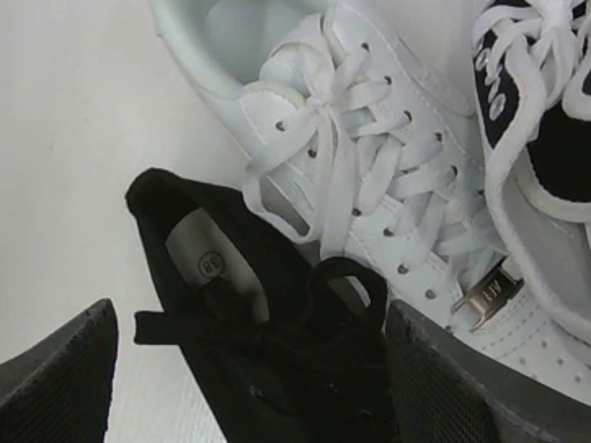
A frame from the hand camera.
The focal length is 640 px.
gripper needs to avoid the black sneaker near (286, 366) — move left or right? Left
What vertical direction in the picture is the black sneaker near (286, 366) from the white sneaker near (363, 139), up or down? Down
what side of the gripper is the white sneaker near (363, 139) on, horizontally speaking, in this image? Right
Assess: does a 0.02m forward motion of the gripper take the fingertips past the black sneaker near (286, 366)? No
